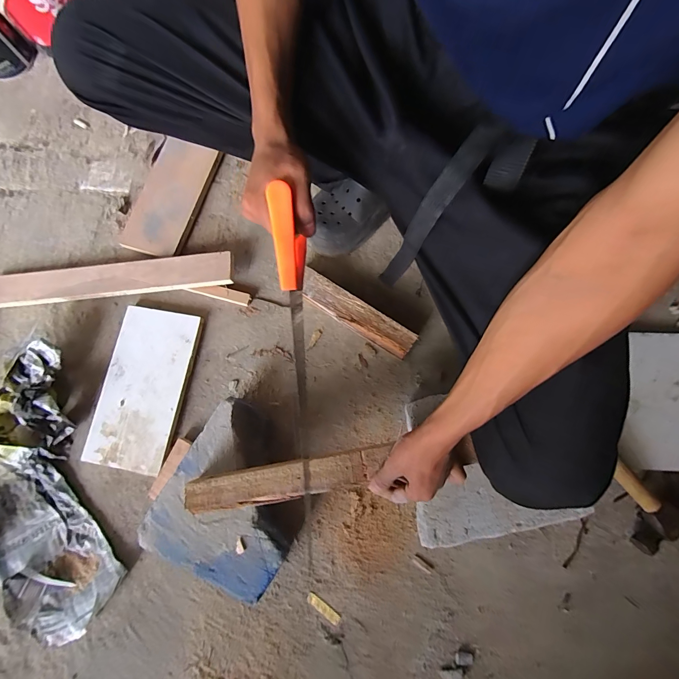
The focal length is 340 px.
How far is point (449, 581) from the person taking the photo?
52.1 centimetres

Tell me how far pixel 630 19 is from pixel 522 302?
0.556ft

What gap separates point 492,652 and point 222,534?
0.44m

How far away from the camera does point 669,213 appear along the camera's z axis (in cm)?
19.4

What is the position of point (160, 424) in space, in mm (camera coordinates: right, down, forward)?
(-299, 142, 563)

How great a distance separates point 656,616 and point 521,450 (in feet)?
1.49

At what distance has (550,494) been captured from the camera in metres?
0.32

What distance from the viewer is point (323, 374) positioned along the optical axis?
58.9 centimetres

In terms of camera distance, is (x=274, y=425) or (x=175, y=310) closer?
(x=274, y=425)

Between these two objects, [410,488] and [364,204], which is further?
[364,204]

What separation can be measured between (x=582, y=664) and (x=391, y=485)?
418 mm

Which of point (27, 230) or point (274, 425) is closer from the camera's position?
point (274, 425)

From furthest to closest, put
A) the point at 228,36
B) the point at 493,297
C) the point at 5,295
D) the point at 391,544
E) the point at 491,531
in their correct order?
the point at 5,295 > the point at 391,544 > the point at 491,531 > the point at 228,36 > the point at 493,297

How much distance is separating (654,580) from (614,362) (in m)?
0.44

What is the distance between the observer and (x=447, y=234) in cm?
34.6

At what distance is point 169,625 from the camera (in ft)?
1.69

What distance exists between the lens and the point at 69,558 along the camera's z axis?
0.54 m

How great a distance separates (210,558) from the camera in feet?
1.53

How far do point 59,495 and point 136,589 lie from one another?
19.5 centimetres

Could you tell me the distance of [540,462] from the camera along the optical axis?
1.055ft

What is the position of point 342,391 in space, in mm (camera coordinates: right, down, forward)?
(6, 91, 583)

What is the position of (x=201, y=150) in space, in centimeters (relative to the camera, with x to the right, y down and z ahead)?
(-27.2, -37.1, 66.1)

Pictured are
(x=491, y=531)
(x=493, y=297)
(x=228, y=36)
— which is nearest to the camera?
(x=493, y=297)
